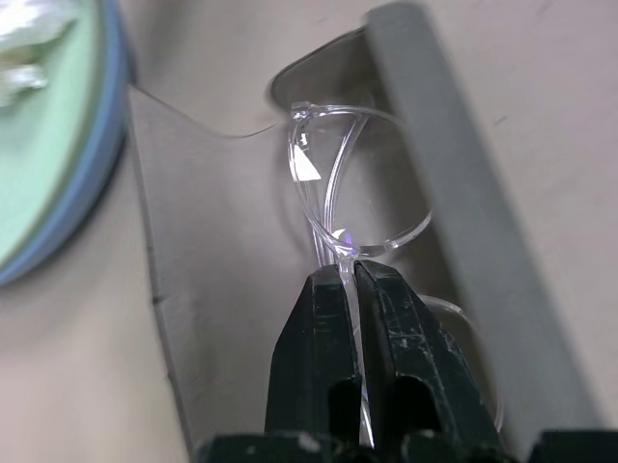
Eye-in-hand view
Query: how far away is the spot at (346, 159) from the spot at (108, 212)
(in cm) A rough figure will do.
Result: Just about 10 cm.
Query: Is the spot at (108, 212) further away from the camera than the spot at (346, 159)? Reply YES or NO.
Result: YES
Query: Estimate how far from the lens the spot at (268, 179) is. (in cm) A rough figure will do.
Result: It's 14 cm away.
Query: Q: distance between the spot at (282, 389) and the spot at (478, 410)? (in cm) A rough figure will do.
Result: approx 3 cm
